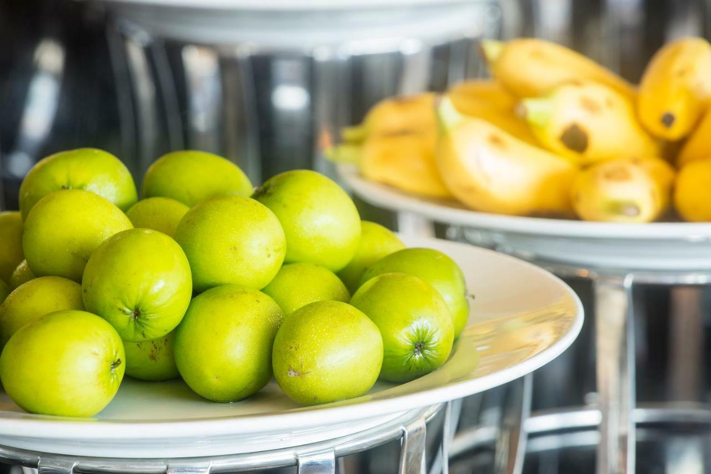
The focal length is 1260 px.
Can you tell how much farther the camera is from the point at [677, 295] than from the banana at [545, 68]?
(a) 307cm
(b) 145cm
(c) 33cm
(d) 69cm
(c)
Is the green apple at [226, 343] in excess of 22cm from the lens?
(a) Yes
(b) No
(a)
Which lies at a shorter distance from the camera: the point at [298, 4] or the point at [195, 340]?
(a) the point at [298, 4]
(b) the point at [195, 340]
(b)
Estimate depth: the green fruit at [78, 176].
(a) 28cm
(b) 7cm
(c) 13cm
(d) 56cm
(d)
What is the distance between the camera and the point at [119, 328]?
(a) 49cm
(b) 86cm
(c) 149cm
(a)
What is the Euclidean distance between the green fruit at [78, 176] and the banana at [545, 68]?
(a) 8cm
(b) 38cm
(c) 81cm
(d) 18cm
(b)
